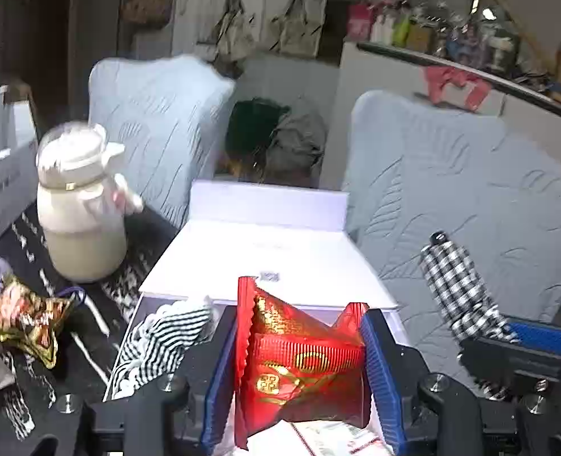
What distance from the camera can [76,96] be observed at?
9.623ft

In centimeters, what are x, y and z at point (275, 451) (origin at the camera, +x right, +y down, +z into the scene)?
(-0.6, 16.5, 21.9)

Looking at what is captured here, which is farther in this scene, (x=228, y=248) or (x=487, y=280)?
(x=487, y=280)

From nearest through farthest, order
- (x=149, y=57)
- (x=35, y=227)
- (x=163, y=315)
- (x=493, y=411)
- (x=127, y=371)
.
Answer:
1. (x=493, y=411)
2. (x=127, y=371)
3. (x=163, y=315)
4. (x=35, y=227)
5. (x=149, y=57)

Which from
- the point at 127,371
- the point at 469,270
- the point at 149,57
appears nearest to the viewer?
the point at 469,270

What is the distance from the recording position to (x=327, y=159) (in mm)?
1792

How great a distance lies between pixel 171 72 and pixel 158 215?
0.867 feet

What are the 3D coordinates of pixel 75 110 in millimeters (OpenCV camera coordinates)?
(-2152, -1207, 3015)

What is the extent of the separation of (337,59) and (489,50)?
980mm

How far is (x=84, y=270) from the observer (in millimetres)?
329

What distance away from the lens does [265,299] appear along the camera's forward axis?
108 millimetres

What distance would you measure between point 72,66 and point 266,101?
2.346 m

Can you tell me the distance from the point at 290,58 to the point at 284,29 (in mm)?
259

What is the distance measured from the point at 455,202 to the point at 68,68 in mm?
3747

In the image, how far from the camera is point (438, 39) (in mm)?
1270

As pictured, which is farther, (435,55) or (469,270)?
(435,55)

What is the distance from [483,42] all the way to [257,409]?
1.727 m

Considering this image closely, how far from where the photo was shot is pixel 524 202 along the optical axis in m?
0.413

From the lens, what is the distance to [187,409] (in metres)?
0.074

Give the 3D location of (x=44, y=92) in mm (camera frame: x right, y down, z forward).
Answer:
(-2392, -1338, 2710)

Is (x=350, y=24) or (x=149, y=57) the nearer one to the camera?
(x=350, y=24)

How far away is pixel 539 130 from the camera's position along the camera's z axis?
1042 mm

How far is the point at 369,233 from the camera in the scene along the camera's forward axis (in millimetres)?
523
